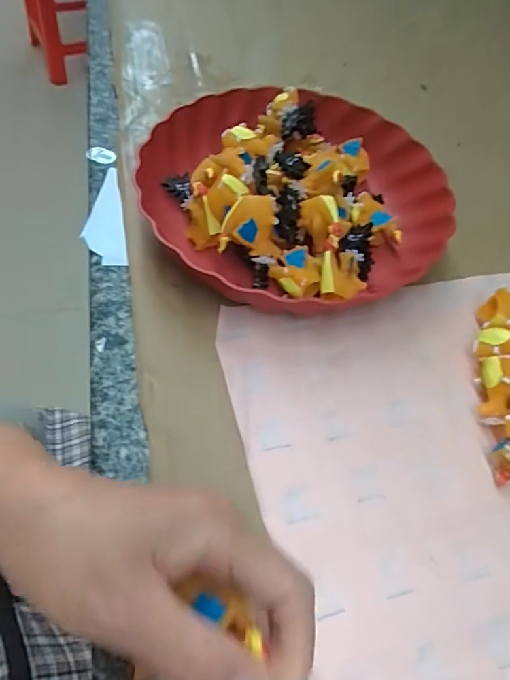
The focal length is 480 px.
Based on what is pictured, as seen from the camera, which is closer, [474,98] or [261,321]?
[261,321]

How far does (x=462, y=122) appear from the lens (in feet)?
2.47

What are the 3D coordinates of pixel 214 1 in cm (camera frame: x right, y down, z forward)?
(-5.6, -47.2, 66.2)

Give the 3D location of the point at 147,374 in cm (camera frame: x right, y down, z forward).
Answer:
(-7.2, 2.3, 31.7)

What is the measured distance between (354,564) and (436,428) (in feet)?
0.35

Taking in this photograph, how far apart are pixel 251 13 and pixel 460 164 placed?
0.41 metres

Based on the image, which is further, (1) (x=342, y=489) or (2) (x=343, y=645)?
(1) (x=342, y=489)

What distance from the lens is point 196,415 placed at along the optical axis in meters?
0.30

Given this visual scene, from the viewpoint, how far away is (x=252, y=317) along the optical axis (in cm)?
34.8

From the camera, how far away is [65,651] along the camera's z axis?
0.29 m

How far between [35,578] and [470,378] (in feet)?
0.95

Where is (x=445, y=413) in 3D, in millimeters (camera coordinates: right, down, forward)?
(129, 50, 322)

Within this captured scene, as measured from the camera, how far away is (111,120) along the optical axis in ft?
1.57

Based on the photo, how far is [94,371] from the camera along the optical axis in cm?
32.2

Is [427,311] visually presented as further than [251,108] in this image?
No

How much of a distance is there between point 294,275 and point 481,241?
2.471ft

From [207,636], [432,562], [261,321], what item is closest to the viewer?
[207,636]

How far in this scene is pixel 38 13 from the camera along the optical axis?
1.87 metres

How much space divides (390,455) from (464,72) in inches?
26.04

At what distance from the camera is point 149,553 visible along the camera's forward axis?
0.17 metres

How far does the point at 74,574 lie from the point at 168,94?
476mm

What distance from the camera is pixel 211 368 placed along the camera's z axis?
31.7 centimetres

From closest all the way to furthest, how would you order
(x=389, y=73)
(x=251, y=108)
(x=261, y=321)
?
(x=261, y=321), (x=251, y=108), (x=389, y=73)
